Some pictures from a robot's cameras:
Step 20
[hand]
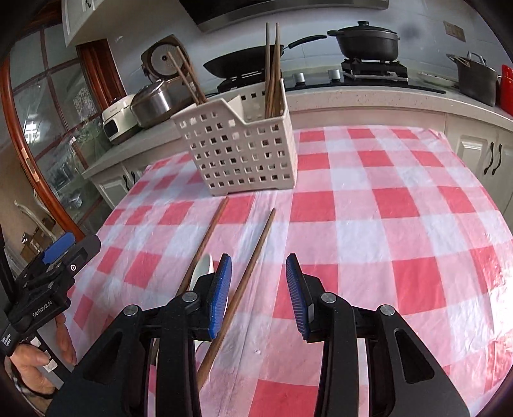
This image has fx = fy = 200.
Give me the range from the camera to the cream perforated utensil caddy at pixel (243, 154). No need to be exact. approx. 0.26 m
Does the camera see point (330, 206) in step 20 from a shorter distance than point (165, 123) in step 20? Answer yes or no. yes
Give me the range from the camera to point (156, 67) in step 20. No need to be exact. approx. 0.76 m
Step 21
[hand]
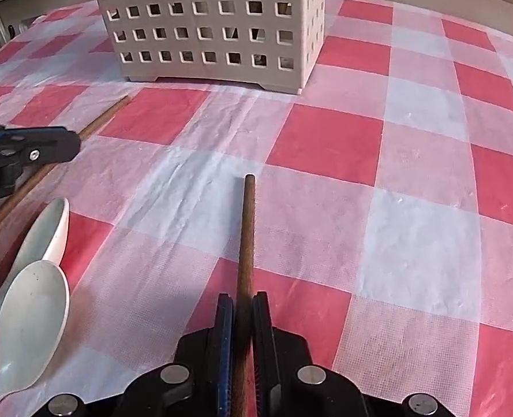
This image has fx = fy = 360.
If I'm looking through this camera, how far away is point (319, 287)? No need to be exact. approx. 0.14 m
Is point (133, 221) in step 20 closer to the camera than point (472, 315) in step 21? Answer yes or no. no
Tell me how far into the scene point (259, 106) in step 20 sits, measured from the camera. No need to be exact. approx. 0.28 m
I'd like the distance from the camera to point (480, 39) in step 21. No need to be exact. approx. 0.29 m
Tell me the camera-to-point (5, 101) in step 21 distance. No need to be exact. approx. 0.27 m
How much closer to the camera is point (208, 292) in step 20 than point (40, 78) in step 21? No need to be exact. 0.21 m
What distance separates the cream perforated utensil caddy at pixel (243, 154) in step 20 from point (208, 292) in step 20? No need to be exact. approx. 0.21 m
